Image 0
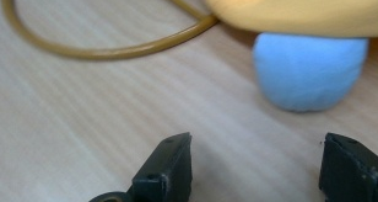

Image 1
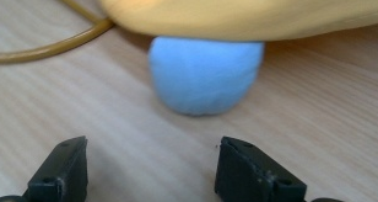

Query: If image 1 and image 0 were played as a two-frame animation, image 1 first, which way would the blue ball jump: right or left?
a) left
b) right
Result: b
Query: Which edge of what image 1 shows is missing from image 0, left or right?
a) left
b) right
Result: b
